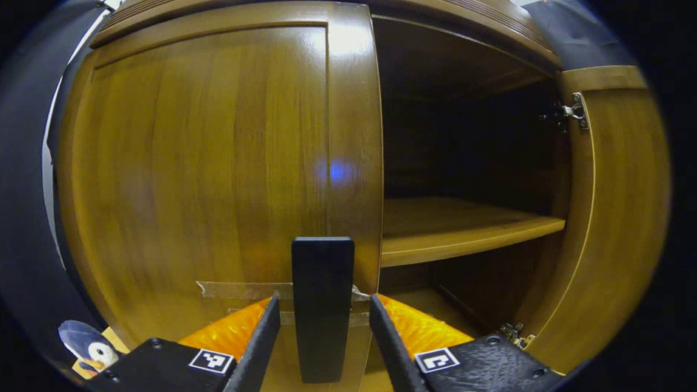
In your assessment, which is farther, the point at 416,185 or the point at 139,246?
the point at 416,185

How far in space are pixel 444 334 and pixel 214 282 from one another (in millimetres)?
138

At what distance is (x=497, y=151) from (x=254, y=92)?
14.45 inches

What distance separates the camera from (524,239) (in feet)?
0.594

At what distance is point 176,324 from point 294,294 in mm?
119

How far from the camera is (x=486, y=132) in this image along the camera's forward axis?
347 mm

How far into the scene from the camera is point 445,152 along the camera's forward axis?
486 millimetres

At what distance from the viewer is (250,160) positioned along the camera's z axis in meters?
0.124

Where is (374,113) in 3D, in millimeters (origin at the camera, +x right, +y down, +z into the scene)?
(16, -55, 131)

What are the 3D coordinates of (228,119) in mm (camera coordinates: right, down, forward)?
(-68, -50, 117)

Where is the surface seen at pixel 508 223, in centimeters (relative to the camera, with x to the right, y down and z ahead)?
(17.6, 3.3, 21.6)

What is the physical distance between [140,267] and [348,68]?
0.682ft

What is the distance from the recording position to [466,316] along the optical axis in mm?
384

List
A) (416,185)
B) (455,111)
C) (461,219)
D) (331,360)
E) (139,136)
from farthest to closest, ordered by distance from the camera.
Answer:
(416,185) > (455,111) > (461,219) > (331,360) > (139,136)

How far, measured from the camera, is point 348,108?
0.128 meters

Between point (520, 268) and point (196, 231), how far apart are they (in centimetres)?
39.8

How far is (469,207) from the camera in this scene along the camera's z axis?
1.054 feet

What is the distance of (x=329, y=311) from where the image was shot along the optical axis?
0.387 ft

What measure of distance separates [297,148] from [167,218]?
96 millimetres

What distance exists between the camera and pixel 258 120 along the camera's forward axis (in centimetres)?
12.2

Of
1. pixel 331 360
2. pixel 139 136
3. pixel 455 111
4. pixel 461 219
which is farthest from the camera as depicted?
pixel 455 111

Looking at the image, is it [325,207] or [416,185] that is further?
[416,185]
